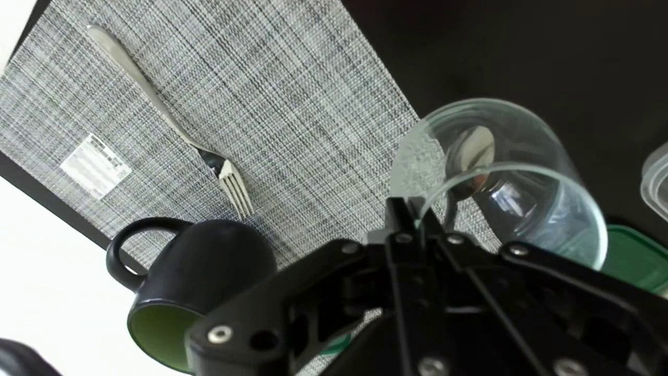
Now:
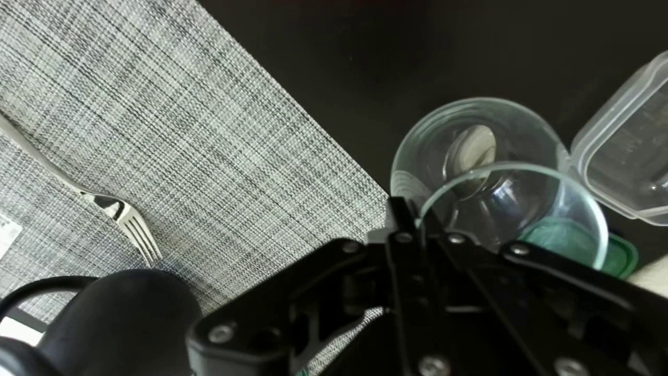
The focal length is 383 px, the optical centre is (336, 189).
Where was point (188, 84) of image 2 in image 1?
[309, 65]
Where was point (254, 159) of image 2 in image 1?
[352, 137]
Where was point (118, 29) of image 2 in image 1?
[260, 9]
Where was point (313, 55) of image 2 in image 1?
[428, 53]
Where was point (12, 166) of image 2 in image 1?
[136, 116]
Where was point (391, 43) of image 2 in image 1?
[500, 51]
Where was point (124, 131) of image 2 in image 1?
[242, 98]
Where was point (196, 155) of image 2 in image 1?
[301, 127]
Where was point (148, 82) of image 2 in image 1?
[274, 58]
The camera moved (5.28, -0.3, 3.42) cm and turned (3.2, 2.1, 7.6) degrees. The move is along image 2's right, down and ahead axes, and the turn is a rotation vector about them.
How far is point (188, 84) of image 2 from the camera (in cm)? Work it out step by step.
In image 1: (309, 65)
Lens distortion: small
Without the rotation = (309, 65) rotated by (-3.2, -2.1, -7.6) degrees = (281, 93)
Disparity in x = 281 − 188 = 93 px
Pixels from centre = 281 − 336 = -55 px
Depth = (focal length × move right − pixels from centre × move ahead) / disparity = (383 × 5.28 − (-55) × 3.42) / 93 = (2022.24 − (-188.1)) / 93 = 2210.34 / 93 = 23.8 cm
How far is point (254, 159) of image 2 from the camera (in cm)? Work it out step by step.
In image 1: (352, 137)
Lens distortion: small
Without the rotation = (352, 137) rotated by (-3.2, -2.1, -7.6) degrees = (332, 158)
Disparity in x = 332 − 254 = 78 px
Pixels from centre = 332 − 336 = -4 px
Depth = (focal length × move right − pixels from centre × move ahead) / disparity = (383 × 5.28 − (-4) × 3.42) / 78 = (2022.24 − (-13.68)) / 78 = 2035.92 / 78 = 26.1 cm
